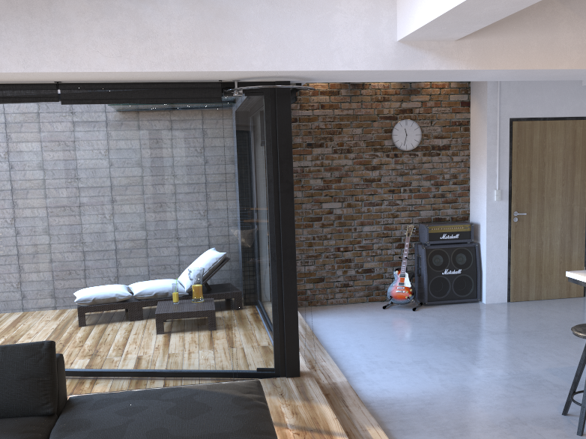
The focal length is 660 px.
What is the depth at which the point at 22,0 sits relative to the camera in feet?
12.3

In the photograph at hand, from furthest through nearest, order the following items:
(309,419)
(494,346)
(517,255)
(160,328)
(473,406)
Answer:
(517,255) > (494,346) > (160,328) > (473,406) > (309,419)

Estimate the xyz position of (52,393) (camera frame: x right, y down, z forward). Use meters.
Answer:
(-1.15, 0.84, 3.19)

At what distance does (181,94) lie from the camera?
4362 mm

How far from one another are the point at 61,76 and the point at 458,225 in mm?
5020

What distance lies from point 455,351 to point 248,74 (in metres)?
3.17

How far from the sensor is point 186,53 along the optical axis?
3.89 metres

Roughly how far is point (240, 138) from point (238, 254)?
799mm

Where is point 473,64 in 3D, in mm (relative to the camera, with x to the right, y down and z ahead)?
(1124, -959, 4147)

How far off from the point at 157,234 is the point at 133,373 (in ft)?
3.45

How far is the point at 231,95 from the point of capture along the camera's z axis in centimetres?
456

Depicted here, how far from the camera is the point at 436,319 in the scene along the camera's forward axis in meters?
7.00

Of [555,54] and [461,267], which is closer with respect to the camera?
[555,54]

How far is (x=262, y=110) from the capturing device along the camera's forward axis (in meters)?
4.56

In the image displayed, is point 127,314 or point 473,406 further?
point 127,314

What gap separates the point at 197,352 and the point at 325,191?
3.39 meters

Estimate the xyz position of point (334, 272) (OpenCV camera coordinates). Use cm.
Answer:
(49, 63, 783)

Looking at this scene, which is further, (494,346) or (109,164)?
(494,346)

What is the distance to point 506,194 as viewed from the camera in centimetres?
758

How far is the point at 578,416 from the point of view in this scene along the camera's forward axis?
4252 millimetres

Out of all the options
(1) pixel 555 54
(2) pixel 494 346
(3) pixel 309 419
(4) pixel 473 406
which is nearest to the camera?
(3) pixel 309 419

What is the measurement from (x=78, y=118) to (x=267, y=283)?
1.76 m

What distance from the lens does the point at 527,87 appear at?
751cm
